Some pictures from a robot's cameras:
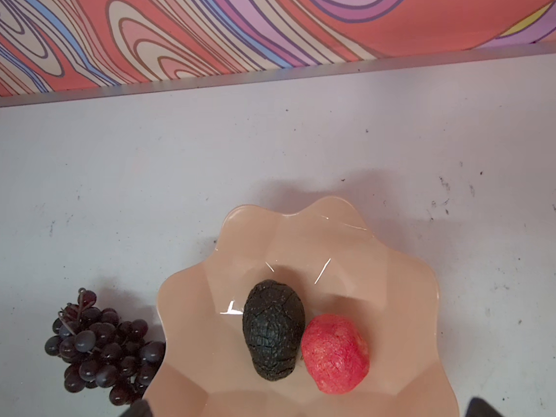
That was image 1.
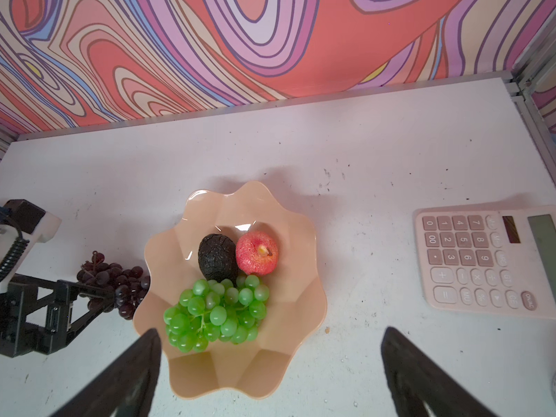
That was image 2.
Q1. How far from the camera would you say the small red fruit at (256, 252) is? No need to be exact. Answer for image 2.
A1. roughly 319 mm

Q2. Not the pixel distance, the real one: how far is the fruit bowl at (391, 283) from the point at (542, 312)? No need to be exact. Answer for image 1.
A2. roughly 142 mm

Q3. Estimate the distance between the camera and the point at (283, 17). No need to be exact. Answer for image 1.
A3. roughly 442 mm

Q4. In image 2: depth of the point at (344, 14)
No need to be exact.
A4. roughly 386 mm

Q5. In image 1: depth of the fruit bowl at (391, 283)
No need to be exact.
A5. roughly 283 mm

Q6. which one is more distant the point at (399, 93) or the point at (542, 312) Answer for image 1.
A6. the point at (399, 93)

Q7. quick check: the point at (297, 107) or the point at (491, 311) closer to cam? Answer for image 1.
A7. the point at (491, 311)

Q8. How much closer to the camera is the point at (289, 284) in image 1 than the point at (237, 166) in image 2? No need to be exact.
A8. 110 mm

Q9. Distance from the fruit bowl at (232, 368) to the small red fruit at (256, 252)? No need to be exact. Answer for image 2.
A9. roughly 134 mm

